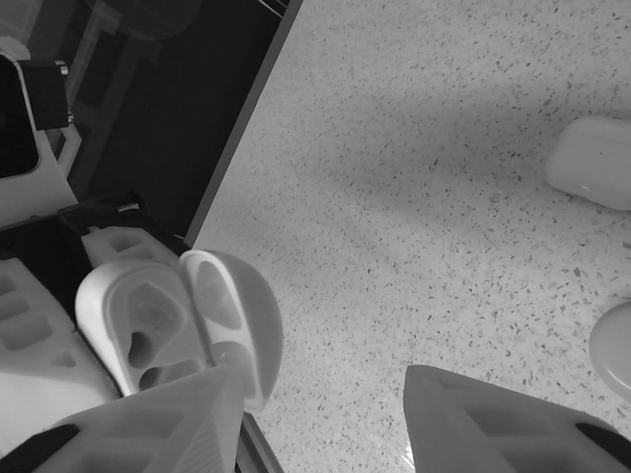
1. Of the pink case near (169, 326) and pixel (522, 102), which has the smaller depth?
The pink case near (169, 326)
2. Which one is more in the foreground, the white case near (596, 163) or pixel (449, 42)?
The white case near (596, 163)
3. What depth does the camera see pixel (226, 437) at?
8.0cm
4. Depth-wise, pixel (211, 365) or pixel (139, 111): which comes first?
Pixel (211, 365)
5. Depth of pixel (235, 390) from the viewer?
8.6cm
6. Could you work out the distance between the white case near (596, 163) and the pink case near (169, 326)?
22.4cm
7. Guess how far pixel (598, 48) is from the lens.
24.1cm
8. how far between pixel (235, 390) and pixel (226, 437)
1.0cm
